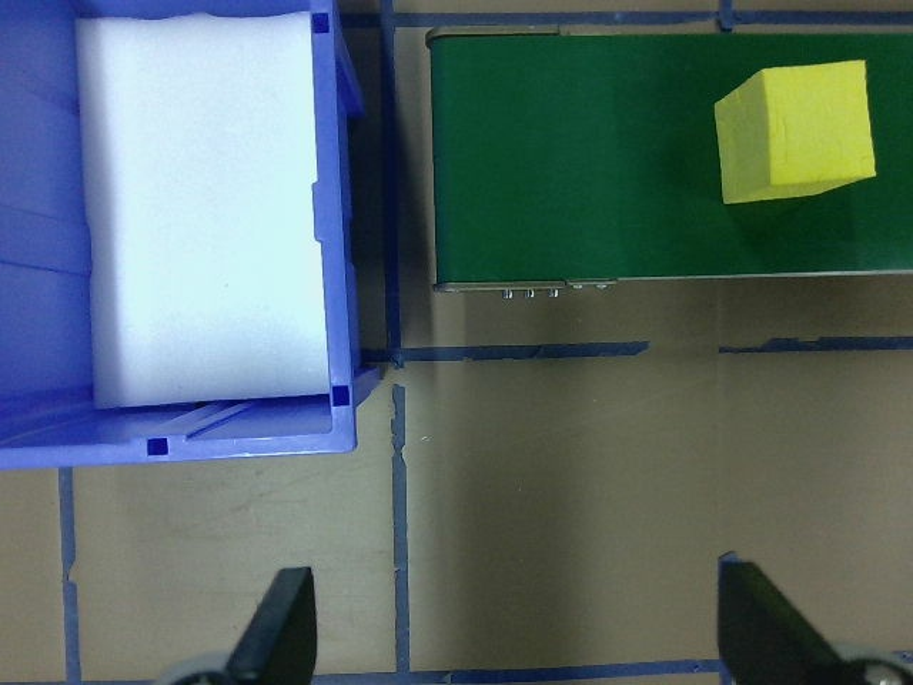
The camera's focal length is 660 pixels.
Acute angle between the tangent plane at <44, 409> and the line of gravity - 3°
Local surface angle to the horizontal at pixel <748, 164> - 88°
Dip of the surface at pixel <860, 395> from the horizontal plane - 0°
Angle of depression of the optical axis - 88°
